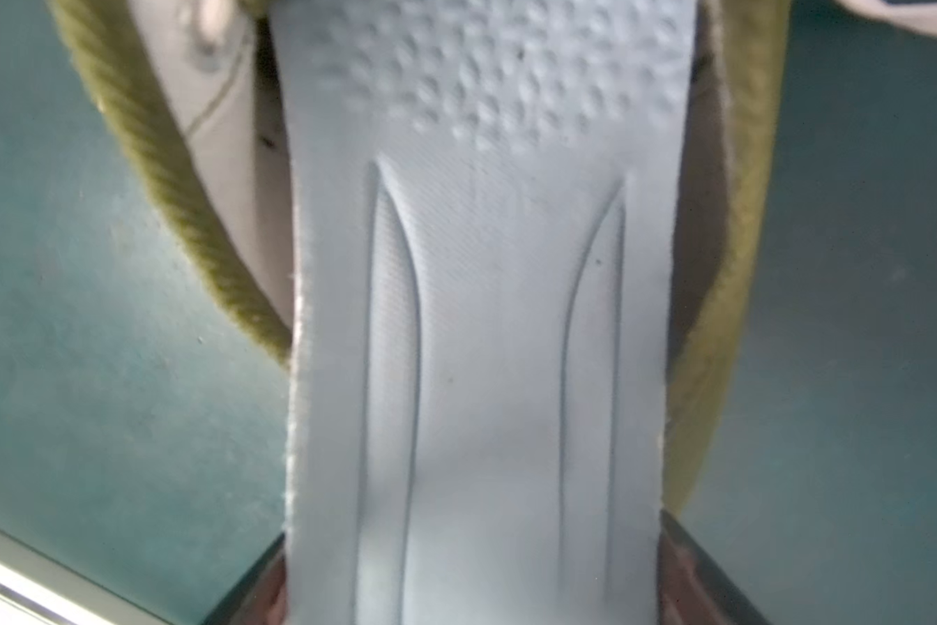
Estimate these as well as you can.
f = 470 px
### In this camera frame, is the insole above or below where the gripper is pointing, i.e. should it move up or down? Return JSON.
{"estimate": "up"}

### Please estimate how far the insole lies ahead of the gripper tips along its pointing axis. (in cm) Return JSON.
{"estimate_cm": 0.7}

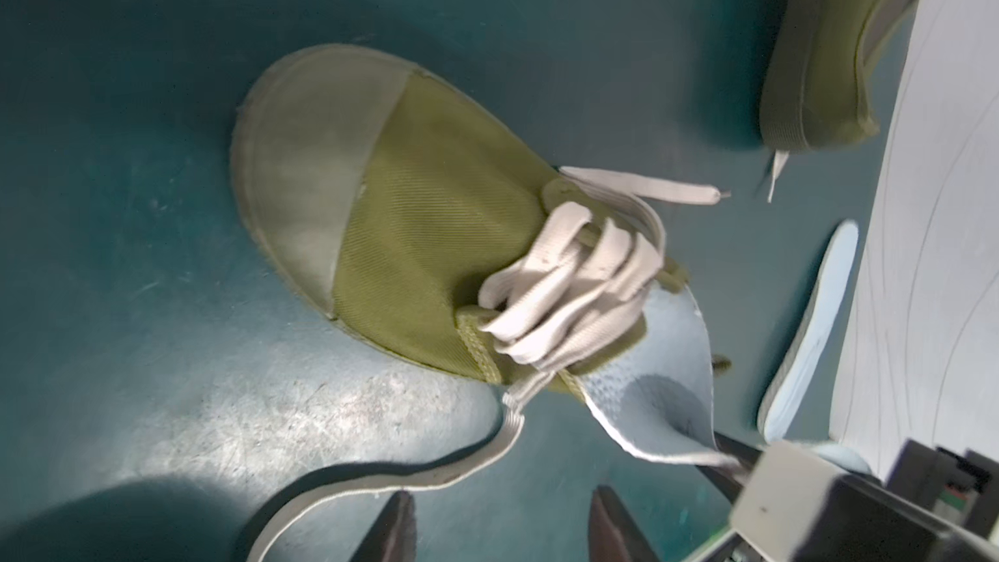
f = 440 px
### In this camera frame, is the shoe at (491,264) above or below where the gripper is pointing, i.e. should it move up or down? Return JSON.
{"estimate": "up"}

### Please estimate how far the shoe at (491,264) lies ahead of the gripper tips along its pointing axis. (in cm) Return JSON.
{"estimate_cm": 8.2}

